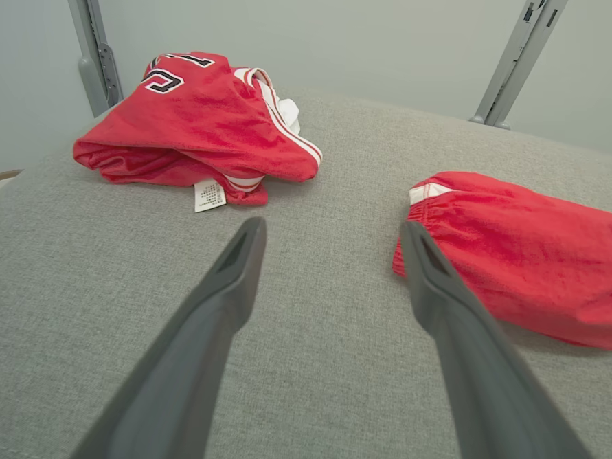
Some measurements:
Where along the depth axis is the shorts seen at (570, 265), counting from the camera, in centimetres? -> 19.5 cm
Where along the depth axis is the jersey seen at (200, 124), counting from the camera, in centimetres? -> 25.7 cm
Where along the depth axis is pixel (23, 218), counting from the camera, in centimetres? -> 26.4 cm
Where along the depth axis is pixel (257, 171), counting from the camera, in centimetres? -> 26.4 cm
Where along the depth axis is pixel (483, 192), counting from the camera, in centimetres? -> 23.8 cm
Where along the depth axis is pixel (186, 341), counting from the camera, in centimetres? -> 6.7 cm
